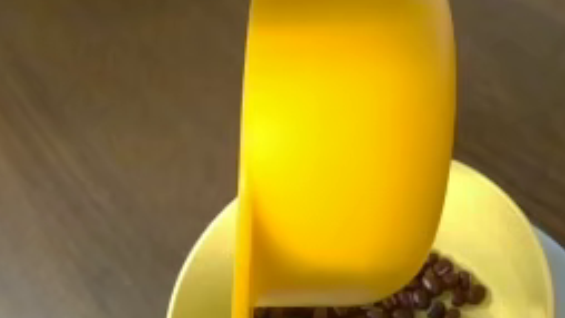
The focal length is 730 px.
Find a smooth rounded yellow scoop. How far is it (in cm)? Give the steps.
Location: (350, 70)
Edge pixels: (242, 151), (448, 163)
Span in pixels = √((448 − 242)² + (163 − 151)²) = 206 px
Real span ≈ 3.0 cm
Distance from the camera = focal length × real span / span in pixels = 730 × 3.0 / 206 = 10.6 cm
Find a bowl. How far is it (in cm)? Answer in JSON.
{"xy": [488, 239], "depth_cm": 23.9}
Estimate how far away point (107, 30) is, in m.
0.51
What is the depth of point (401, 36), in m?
0.10
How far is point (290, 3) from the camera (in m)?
0.10
